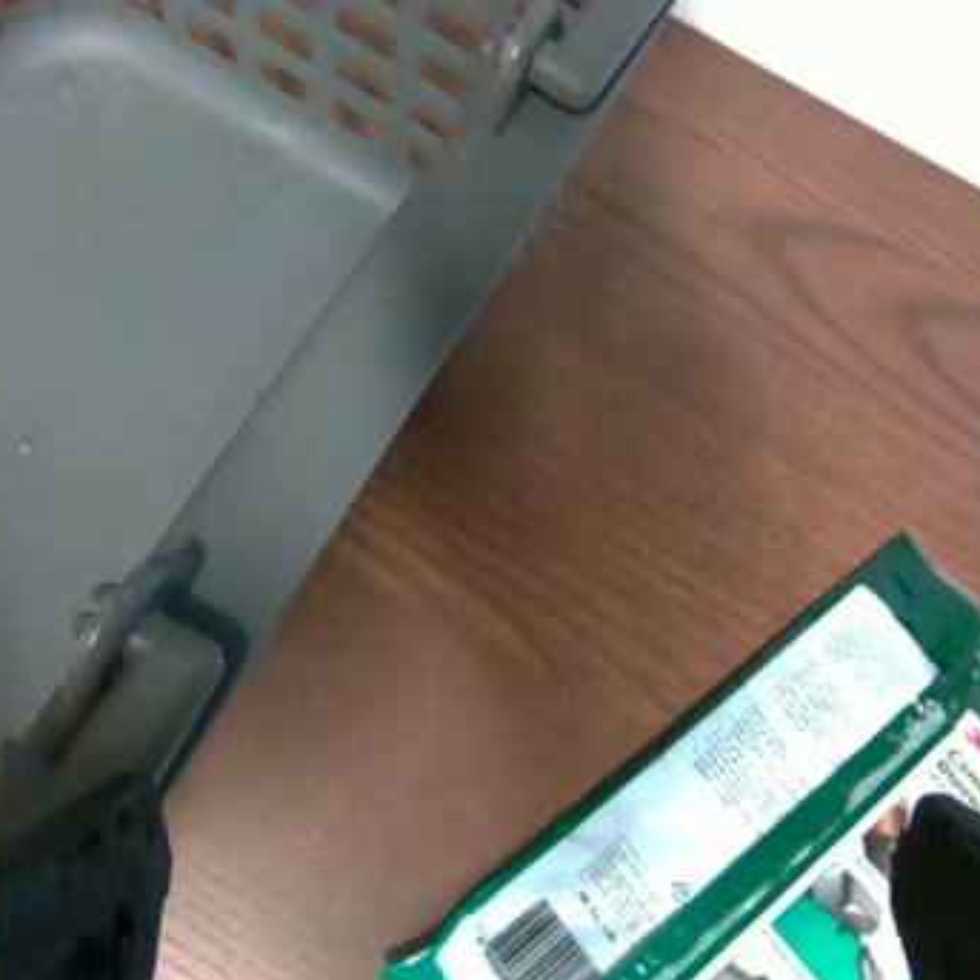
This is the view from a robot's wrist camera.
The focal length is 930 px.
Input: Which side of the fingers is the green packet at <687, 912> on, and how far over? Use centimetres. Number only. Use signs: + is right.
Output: 6.5
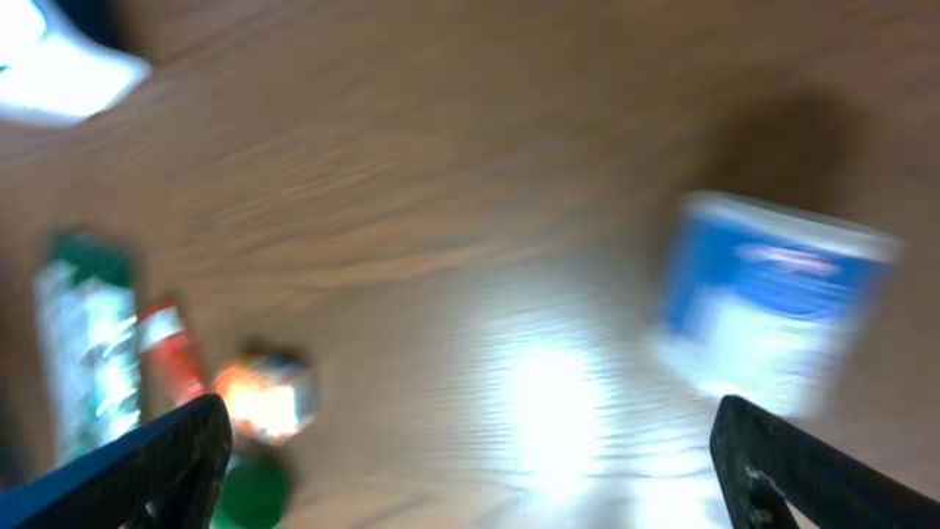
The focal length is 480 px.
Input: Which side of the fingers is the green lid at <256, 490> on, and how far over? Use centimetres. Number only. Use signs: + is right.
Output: -18.8
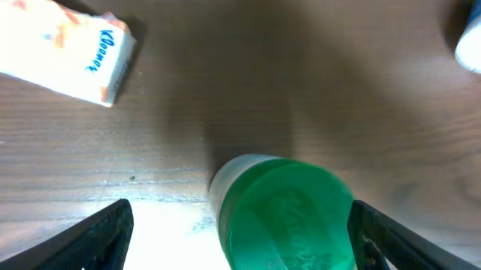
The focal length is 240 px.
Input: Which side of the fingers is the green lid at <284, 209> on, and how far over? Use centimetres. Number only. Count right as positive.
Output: 1.9
